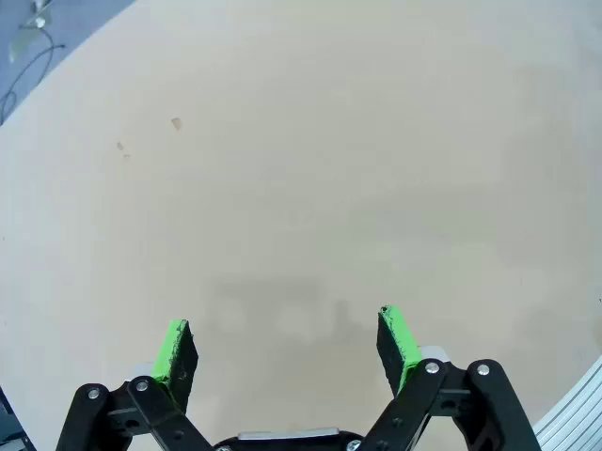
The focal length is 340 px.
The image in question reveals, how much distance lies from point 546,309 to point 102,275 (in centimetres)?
37.4

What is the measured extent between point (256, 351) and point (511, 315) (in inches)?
7.85

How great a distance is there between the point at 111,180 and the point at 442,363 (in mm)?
290

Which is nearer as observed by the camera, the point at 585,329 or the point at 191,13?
the point at 585,329

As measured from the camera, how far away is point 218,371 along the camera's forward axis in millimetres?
242

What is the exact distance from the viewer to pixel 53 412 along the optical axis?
248 mm

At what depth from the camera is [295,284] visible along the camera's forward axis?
0.801 ft

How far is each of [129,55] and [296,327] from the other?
0.310 m

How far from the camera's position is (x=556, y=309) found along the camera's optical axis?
22.6 centimetres

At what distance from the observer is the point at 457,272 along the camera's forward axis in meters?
0.237

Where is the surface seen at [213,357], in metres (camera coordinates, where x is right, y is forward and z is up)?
(-0.073, 0.243, -0.088)

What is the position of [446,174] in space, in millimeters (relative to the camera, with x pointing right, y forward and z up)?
(107, 244, 53)

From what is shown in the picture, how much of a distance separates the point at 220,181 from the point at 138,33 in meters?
0.208

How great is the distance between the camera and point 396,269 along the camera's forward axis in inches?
9.46

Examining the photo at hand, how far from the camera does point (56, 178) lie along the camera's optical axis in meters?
0.272

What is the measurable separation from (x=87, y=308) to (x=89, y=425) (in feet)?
0.754

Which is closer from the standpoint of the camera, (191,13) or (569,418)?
(569,418)

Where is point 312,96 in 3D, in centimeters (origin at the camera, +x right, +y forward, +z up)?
(0.4, 25.8, 11.9)

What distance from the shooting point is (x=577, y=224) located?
0.231 m

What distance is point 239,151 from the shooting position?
0.258 m
